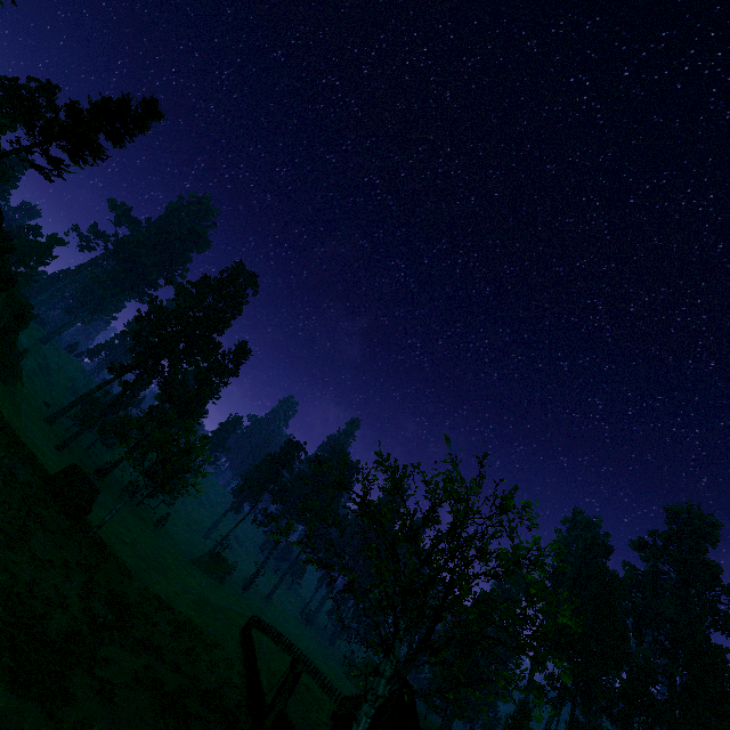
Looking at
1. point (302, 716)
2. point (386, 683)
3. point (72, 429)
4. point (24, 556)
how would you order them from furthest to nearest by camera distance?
point (72, 429)
point (302, 716)
point (24, 556)
point (386, 683)

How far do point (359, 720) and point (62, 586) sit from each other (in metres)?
16.1

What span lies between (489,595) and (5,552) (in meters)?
21.6

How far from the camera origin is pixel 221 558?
218 ft

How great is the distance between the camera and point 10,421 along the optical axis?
2988cm

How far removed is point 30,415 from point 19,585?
41.3 m

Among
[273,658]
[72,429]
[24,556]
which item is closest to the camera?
[24,556]

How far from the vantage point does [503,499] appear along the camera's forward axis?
17.7m

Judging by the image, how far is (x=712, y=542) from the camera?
7306 centimetres

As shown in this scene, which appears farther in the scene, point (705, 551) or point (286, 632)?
point (705, 551)

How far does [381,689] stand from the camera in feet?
48.8

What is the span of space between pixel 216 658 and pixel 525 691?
24265mm

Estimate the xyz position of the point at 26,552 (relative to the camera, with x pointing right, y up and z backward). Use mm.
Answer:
(-17098, -9486, -18453)

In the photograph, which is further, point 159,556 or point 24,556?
point 159,556

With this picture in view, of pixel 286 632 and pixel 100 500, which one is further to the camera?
pixel 286 632

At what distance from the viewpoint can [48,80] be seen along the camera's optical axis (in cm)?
4875

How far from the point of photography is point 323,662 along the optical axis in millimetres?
64312

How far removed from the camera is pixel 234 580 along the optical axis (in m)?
76.2

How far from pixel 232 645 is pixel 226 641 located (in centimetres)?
66

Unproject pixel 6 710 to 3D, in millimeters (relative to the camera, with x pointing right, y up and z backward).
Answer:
(-10511, -10110, -10695)

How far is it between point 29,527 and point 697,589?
10063cm

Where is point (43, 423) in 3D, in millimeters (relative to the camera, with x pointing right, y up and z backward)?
(-46678, -8540, -53062)

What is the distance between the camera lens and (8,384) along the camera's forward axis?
3102cm
